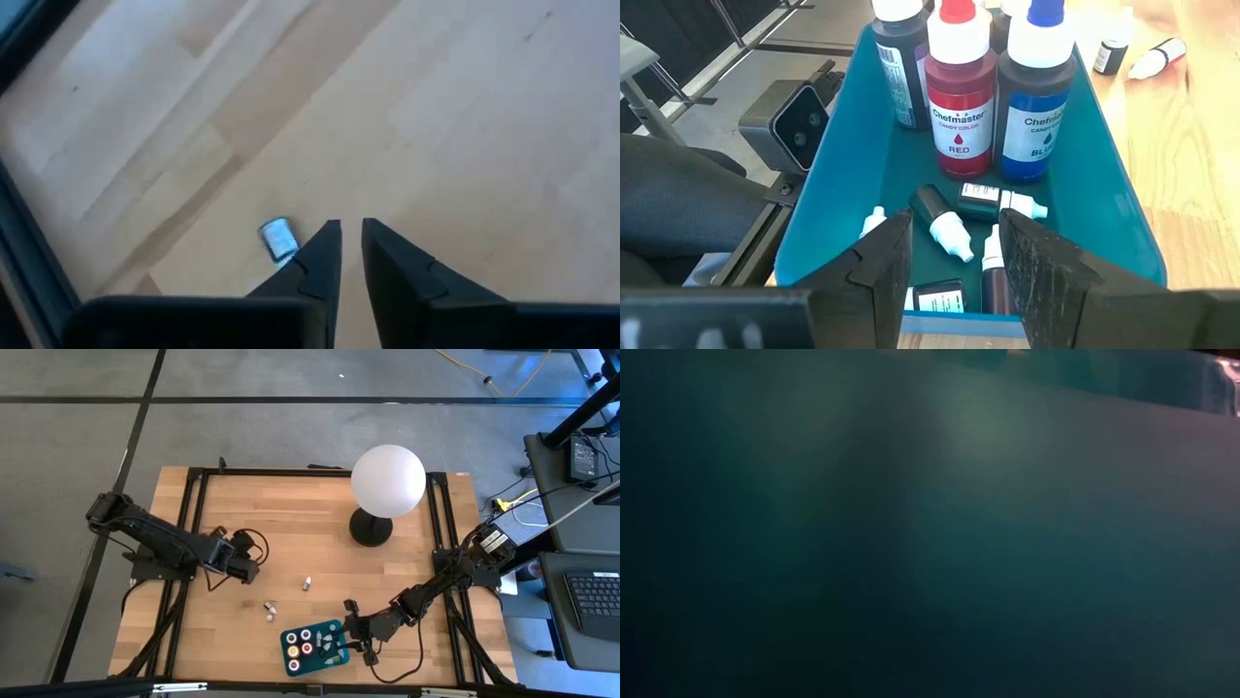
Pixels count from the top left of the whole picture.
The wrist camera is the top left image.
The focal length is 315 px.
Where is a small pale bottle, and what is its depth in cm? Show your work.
Position in the image: (279, 238)
Endpoints: (267, 248), (293, 234)
Size in the image = √((293 - 267)² + (248 - 234)²) = 30 px
Actual size ≈ 1.8 cm
Depth = focal length × actual size / size in the image = 315 × 1.8 / 30 = 18.9 cm
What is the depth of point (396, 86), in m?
0.20
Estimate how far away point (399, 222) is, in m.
0.18
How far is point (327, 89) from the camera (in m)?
0.20
